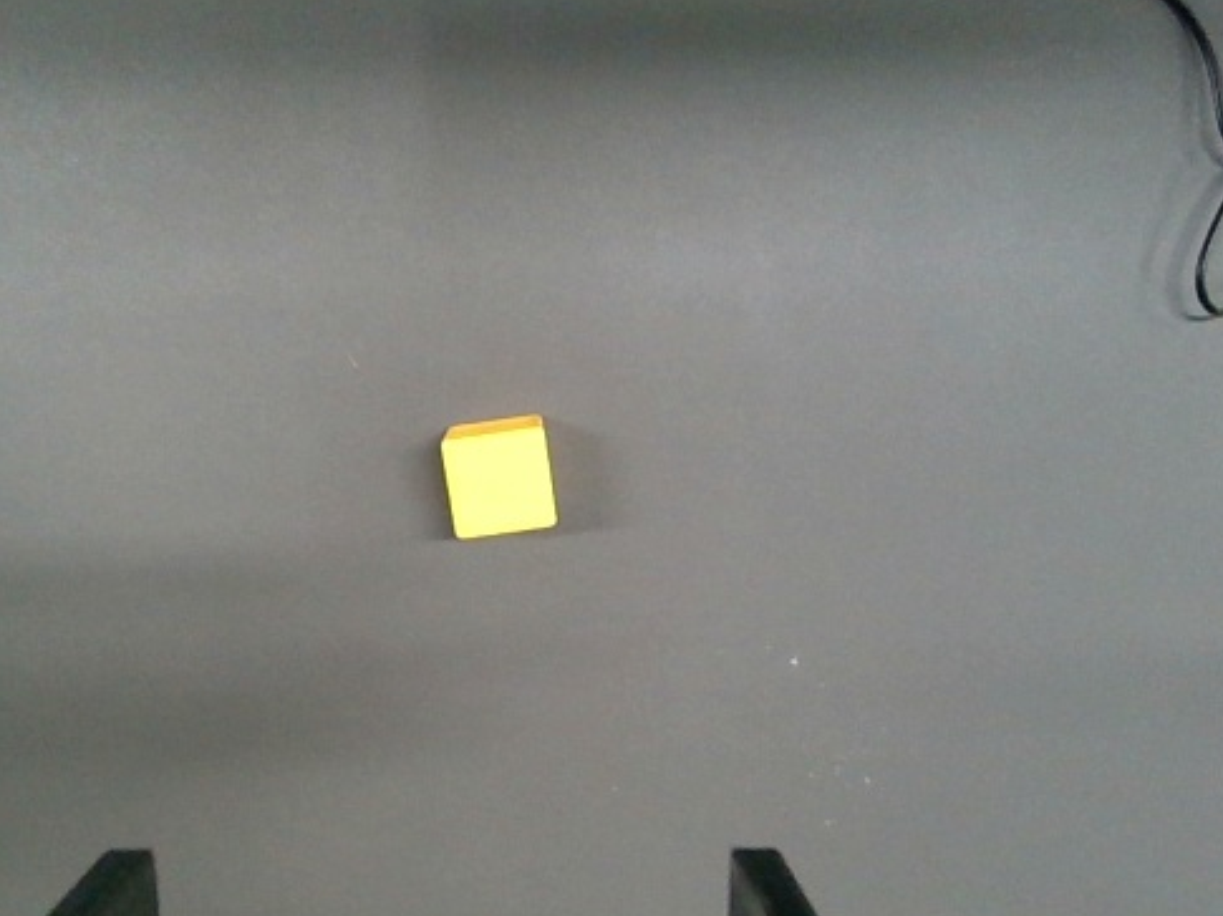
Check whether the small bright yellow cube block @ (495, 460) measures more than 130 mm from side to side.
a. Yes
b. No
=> b
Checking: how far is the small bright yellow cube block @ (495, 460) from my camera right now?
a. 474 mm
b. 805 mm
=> a
